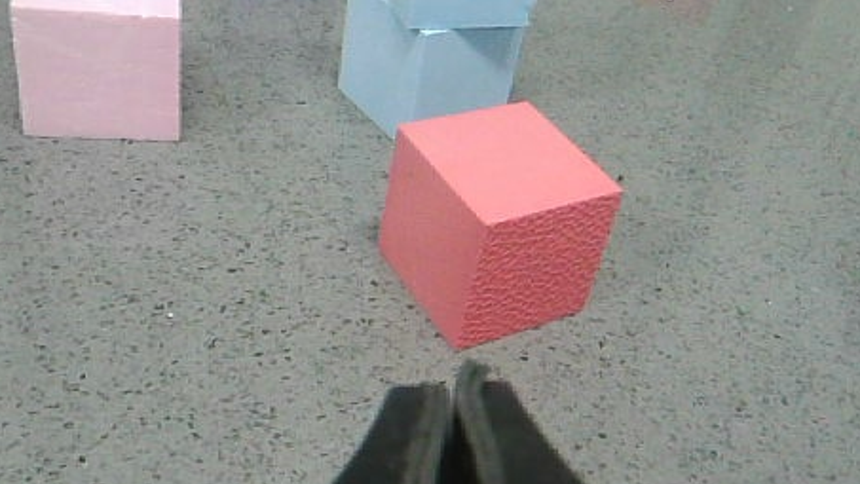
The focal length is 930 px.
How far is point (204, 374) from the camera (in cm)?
30.9
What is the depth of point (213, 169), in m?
0.396
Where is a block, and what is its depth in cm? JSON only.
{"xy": [498, 213], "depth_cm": 30.6}
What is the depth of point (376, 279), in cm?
35.9
